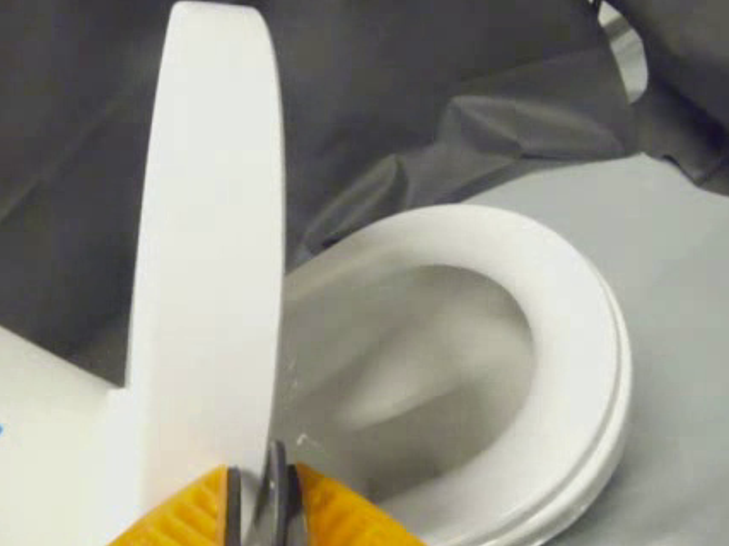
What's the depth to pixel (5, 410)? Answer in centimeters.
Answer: 42.5 cm
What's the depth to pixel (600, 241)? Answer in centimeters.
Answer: 80.3 cm
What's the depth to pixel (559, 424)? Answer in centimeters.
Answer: 31.8 cm
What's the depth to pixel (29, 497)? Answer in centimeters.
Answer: 38.0 cm
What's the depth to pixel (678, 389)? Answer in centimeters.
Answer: 57.7 cm
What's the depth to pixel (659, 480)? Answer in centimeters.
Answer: 51.2 cm
